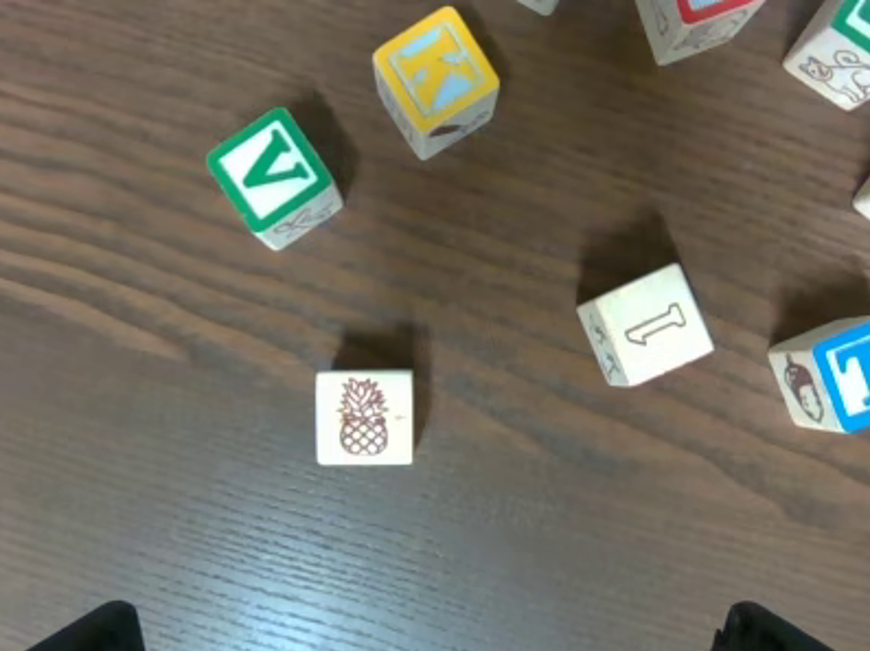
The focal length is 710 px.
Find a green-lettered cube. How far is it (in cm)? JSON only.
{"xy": [275, 178], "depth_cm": 22.2}
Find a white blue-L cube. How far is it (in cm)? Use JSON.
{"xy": [849, 373], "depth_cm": 22.3}
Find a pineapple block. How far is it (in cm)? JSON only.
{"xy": [367, 395], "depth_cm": 22.4}
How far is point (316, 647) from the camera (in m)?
0.26
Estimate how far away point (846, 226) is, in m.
0.25
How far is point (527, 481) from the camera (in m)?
0.26
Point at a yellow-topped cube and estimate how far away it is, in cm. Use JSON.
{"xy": [435, 75], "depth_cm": 22.1}
